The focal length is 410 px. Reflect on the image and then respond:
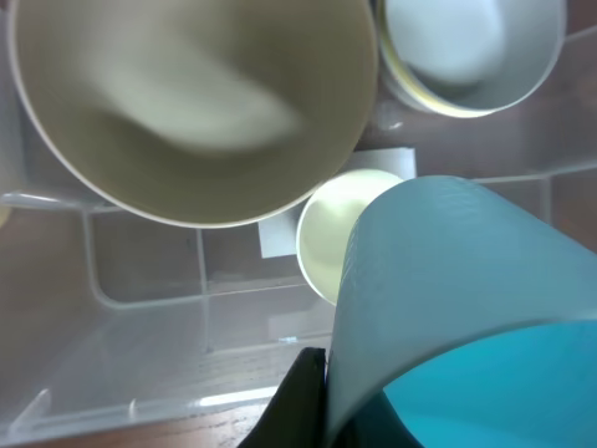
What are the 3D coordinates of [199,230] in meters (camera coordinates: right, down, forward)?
(-0.070, 0.005, 0.293)

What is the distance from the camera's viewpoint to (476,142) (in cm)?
31.4

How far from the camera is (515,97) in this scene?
252 millimetres

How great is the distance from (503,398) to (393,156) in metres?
0.213

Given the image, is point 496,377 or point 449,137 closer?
point 496,377

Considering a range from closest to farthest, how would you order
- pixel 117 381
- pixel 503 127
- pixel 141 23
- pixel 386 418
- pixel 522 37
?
1. pixel 386 418
2. pixel 117 381
3. pixel 141 23
4. pixel 522 37
5. pixel 503 127

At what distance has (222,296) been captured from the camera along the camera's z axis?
299 millimetres

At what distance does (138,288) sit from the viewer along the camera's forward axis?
0.957 ft

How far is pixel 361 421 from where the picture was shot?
61 mm

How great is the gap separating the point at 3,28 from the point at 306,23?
148 mm

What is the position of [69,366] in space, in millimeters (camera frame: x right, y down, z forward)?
(-121, 75, 219)

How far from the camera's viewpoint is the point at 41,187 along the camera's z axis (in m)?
0.218

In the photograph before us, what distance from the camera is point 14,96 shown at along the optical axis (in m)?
0.194

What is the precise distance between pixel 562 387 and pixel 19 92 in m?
0.245

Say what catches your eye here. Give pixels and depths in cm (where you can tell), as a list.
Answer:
- blue cup (505, 299)
- pale cup (333, 234): 30.0 cm
- large bowl (195, 113): 25.7 cm

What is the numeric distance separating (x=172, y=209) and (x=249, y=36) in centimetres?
12.5

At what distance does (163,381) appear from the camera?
192 mm

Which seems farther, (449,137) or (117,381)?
(449,137)
